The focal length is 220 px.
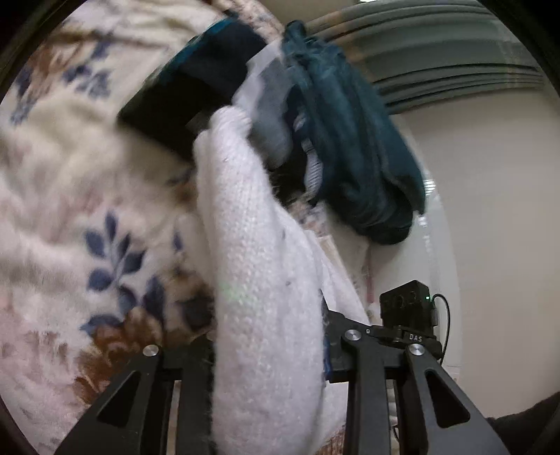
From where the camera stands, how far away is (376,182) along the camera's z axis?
49.0 cm

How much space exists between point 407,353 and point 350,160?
19.17 inches

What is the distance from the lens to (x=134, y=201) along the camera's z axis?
156 mm

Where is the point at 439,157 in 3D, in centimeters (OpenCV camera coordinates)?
(101.2, -51.4, 100.7)

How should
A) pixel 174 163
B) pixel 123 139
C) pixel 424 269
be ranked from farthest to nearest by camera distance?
1. pixel 424 269
2. pixel 174 163
3. pixel 123 139

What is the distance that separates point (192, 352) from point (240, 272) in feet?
0.128

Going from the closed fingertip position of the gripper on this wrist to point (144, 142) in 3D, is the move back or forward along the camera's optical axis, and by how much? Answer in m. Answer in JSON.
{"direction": "forward", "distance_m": 0.037}

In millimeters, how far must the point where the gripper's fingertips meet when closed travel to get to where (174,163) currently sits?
178

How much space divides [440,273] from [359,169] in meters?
0.880

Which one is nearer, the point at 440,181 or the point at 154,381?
the point at 154,381

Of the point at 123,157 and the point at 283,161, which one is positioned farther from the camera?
the point at 283,161

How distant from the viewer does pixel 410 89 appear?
0.993 metres

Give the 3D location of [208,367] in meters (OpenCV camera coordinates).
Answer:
(-0.026, 0.046, 0.062)

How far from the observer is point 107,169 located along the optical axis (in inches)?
5.16

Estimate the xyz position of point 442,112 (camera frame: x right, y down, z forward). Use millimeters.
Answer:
(1191, -927, 1018)

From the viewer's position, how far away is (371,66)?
938 millimetres

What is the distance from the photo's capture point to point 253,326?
0.063 metres

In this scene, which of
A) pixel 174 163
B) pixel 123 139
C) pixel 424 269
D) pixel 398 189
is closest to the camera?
pixel 123 139

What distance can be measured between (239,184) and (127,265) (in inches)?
5.14

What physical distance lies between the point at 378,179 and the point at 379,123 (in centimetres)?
22.5

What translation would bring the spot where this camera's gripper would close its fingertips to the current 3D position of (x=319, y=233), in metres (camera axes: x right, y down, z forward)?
(0.088, -0.044, 0.350)

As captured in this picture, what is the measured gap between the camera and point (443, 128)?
1003 millimetres

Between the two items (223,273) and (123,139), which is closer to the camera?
(223,273)

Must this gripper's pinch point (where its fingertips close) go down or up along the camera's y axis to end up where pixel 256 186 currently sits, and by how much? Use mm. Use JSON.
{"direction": "up", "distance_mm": 56}

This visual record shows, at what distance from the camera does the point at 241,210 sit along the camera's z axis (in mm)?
79

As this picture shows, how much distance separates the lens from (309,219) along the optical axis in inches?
18.03

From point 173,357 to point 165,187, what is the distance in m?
0.172
